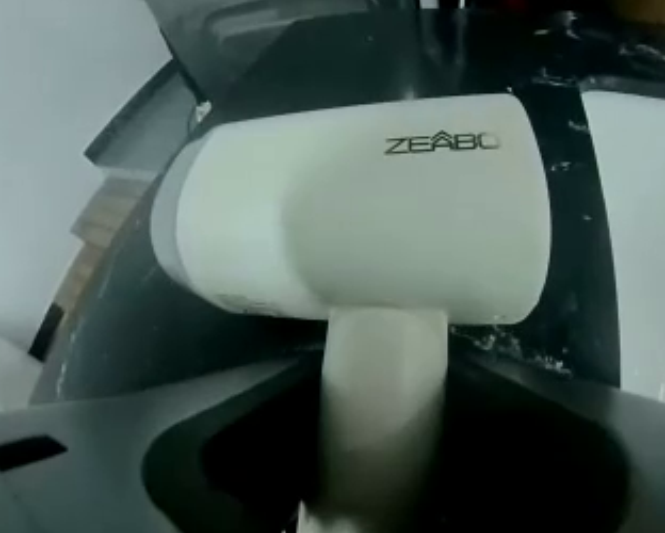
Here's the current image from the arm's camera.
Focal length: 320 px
Operator: Which is farther from the spot the photo was taken from, the surface at column 597, row 310 or the surface at column 252, row 50? Answer in a sentence.
Robot: The more distant is the surface at column 252, row 50.
Operator: From the camera's point of view, which is nearer: the white hair dryer at pixel column 363, row 216 or the surface at column 118, row 259? Answer in a sentence. Don't guess: give 'not visible' if it isn't shown.
Robot: The white hair dryer at pixel column 363, row 216 is closer to the camera.
